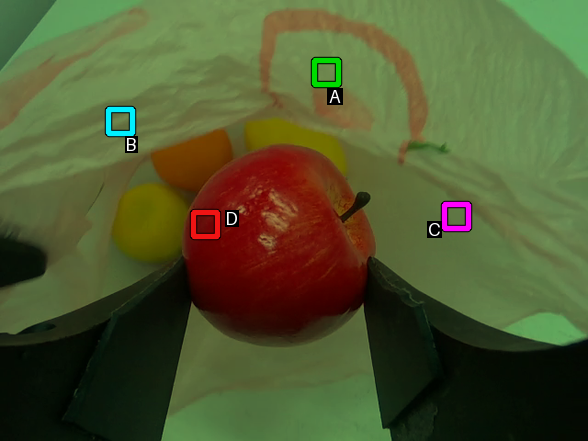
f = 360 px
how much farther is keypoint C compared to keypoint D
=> approx. 0.181 m
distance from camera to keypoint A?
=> approx. 0.124 m
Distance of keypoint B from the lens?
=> approx. 0.111 m
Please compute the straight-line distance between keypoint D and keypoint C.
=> approx. 0.246 m
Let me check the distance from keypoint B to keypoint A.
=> approx. 0.069 m
